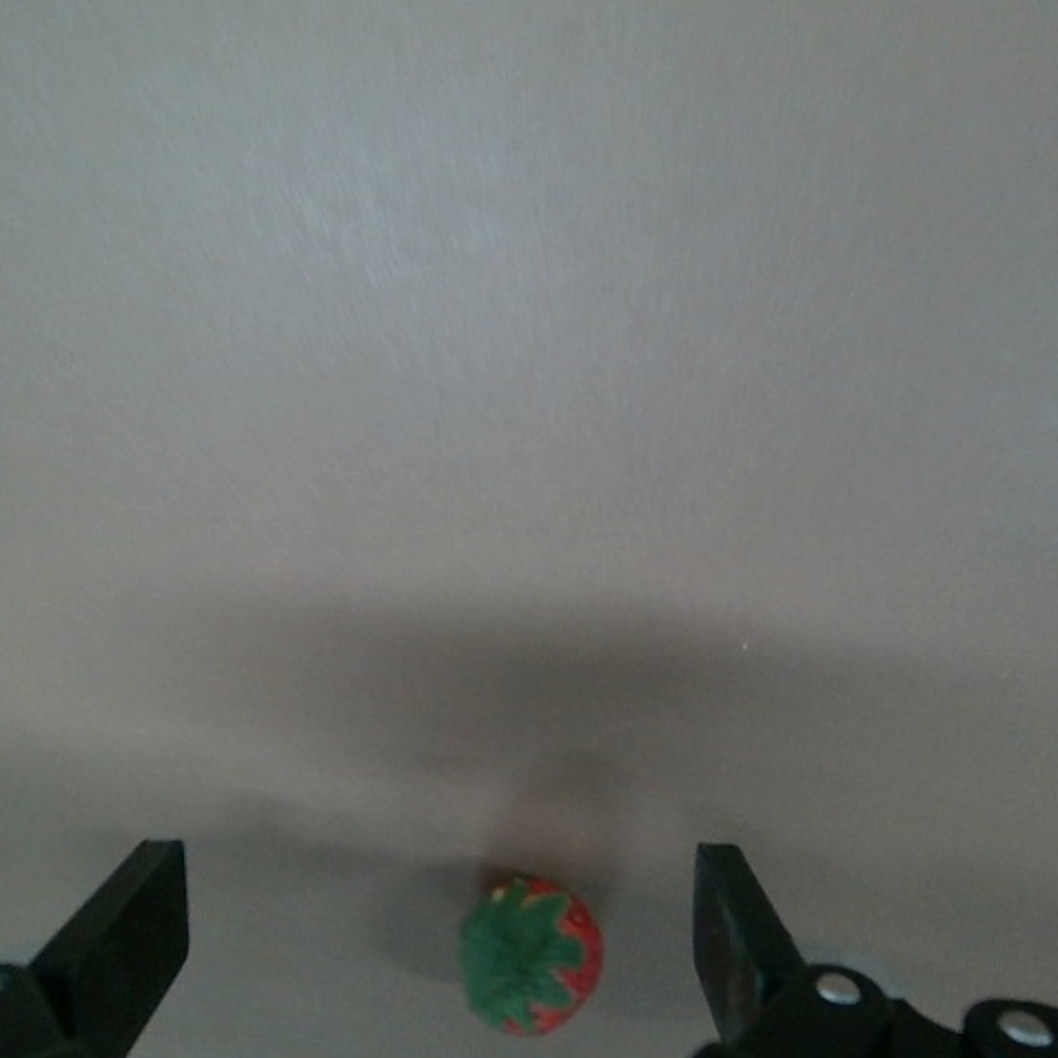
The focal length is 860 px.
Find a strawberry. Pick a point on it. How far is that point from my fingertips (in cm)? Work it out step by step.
Where the fingertips would meet: at (443, 862), depth ≈ 16.4 cm
Strawberry: at (531, 943), depth ≈ 17.7 cm
Ahead = object depth - fingertip depth = 17.7 - 16.4 = 1.3 cm
Right of the fingertips ≈ 1.7 cm
Down from the fingertips ≈ 2.2 cm
Total distance = √(ahead² + right² + down²) = √(1.3² + 1.7² + 2.2²) = 3.1 cm
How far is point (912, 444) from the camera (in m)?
0.18
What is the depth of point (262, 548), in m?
0.19
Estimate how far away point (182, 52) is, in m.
0.18
